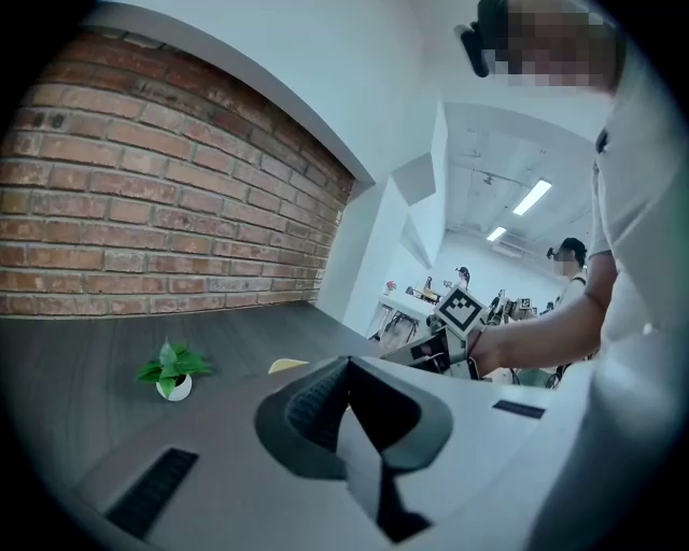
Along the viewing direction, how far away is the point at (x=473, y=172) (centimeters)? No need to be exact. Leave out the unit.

203

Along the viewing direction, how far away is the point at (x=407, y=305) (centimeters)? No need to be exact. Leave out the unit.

151

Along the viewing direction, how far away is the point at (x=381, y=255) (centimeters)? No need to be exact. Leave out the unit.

88

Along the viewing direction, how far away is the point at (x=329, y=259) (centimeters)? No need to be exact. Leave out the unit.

83

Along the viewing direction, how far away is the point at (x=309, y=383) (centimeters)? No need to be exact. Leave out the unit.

6

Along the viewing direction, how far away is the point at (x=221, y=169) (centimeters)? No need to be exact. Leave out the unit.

33

